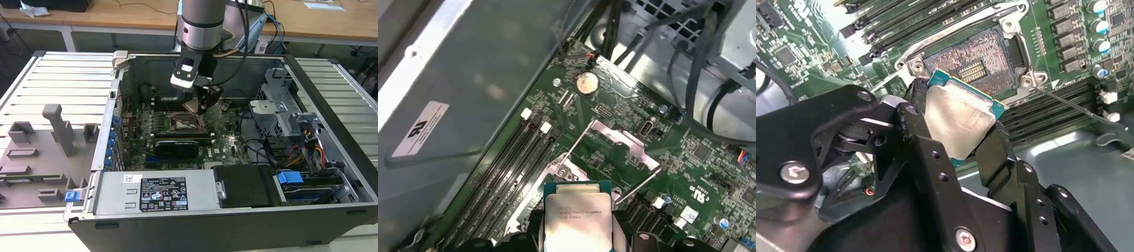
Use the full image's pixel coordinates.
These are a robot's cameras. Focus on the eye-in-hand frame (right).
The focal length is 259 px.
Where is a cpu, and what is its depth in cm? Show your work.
Pixel: (960, 118)
Edges: (926, 93), (983, 138)
Span in pixels = √((983 - 926)² + (138 - 93)²) = 73 px
Actual span ≈ 4.2 cm
Distance = focal length × actual span / span in pixels = 259 × 4.2 / 73 = 14.9 cm
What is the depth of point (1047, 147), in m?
0.233
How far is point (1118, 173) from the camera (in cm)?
18.4
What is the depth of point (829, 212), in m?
0.291
